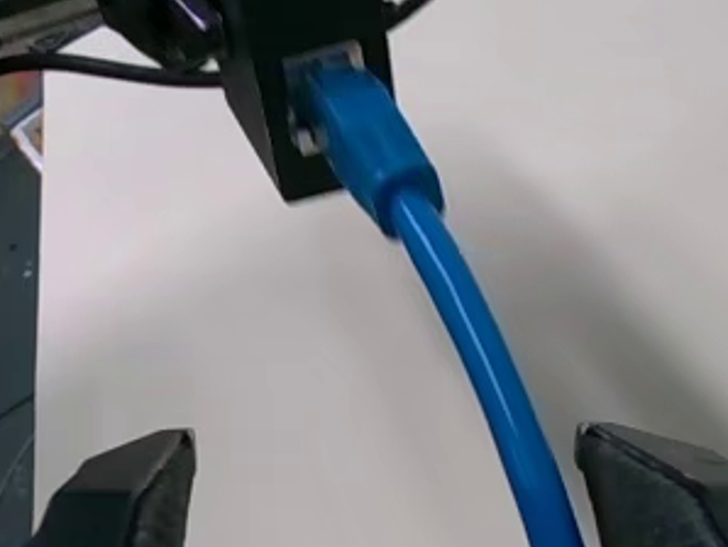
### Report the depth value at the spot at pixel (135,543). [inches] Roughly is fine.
The depth is 3 inches.

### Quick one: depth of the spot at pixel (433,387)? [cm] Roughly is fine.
The spot at pixel (433,387) sits about 34 centimetres away.

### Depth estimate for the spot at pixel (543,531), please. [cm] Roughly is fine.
About 9 centimetres.

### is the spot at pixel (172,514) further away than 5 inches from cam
no

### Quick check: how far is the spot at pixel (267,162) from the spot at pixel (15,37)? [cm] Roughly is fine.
Best guess: 8 centimetres.

